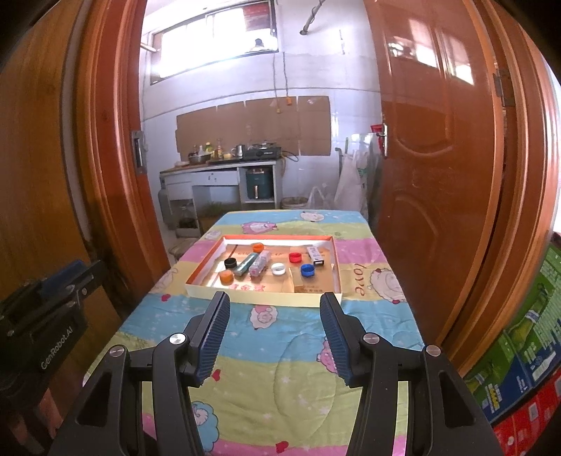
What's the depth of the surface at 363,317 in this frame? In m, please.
0.33 m.

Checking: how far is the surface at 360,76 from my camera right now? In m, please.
1.68 m.

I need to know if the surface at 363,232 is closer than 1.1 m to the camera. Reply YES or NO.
YES.

